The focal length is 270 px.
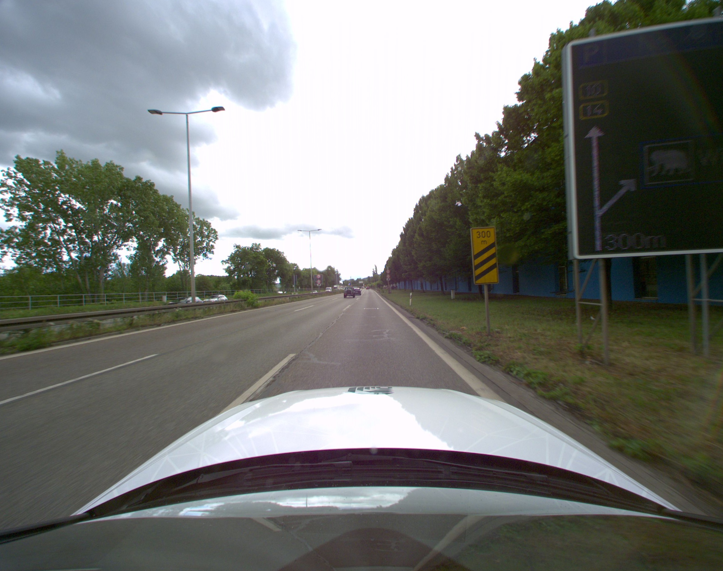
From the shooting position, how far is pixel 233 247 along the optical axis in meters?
66.4

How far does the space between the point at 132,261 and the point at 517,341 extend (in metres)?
56.1

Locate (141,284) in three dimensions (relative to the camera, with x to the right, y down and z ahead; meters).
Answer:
(-31.50, 0.10, 37.87)

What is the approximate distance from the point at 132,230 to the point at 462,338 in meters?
43.7

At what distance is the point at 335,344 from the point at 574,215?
230 inches

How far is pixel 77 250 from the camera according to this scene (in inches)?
1339

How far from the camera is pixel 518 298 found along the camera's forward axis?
2367 centimetres

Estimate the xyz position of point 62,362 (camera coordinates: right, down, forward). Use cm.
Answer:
(-654, 167, 582)

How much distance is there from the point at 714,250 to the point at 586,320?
5489 millimetres

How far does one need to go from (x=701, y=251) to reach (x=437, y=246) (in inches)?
766

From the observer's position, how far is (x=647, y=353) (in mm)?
4932

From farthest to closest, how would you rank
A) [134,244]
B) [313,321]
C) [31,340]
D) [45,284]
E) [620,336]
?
[134,244] → [45,284] → [313,321] → [31,340] → [620,336]

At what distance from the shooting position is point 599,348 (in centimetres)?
549

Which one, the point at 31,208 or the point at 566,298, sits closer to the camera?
the point at 566,298

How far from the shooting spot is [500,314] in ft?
39.6

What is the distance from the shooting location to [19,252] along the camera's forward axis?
29.2 meters

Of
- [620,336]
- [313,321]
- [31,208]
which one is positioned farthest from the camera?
[31,208]

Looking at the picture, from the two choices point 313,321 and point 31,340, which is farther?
point 313,321

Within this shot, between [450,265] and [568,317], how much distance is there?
11.9m

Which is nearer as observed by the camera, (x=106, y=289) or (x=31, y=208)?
(x=31, y=208)

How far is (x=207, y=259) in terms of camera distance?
49210mm

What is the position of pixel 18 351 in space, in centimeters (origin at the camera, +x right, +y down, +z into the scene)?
(-876, 168, 681)

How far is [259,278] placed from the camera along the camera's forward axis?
7115cm
